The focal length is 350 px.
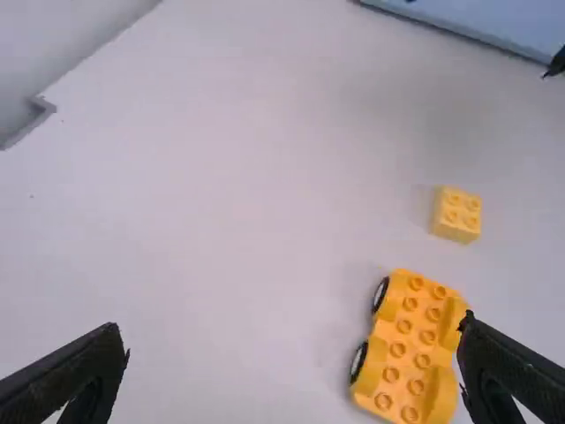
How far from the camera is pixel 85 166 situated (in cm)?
29.7

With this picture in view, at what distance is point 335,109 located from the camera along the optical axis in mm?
350

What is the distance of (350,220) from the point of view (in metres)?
0.285

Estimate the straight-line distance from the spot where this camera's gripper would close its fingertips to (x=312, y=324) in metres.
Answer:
0.153

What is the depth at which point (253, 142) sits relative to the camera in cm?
32.1

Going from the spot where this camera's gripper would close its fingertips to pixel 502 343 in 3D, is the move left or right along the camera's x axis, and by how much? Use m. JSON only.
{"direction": "right", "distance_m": 0.047}

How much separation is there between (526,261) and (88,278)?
0.339 metres

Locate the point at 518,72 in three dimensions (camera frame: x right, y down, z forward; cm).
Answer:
(26.8, -16.7, 40.1)

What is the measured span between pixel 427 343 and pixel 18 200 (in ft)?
1.069

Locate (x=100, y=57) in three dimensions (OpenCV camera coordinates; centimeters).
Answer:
(-20.6, -17.1, 37.0)

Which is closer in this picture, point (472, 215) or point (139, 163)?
point (472, 215)

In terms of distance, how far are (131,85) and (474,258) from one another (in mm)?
361

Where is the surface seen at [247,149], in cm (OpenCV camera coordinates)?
(-3.9, -6.0, 31.6)

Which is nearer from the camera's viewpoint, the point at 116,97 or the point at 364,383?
the point at 364,383

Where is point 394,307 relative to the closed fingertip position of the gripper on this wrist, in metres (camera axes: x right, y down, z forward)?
(0.067, 0.025, 0.127)

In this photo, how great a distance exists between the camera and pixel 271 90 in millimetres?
359

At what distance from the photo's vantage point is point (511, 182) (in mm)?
317

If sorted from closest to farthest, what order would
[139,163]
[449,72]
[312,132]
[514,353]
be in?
[514,353]
[139,163]
[312,132]
[449,72]

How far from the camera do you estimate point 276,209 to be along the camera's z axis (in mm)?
286

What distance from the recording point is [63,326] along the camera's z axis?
230mm

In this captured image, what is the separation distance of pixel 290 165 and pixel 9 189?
23.4 cm

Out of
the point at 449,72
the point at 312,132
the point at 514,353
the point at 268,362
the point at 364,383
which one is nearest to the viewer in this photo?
the point at 514,353

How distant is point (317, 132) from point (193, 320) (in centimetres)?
20.2

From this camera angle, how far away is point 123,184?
0.290 m

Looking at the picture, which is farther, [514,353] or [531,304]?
[531,304]

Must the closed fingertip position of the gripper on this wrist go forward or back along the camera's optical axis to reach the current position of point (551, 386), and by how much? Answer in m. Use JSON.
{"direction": "back", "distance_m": 0.032}

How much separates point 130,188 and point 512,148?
14.21 inches
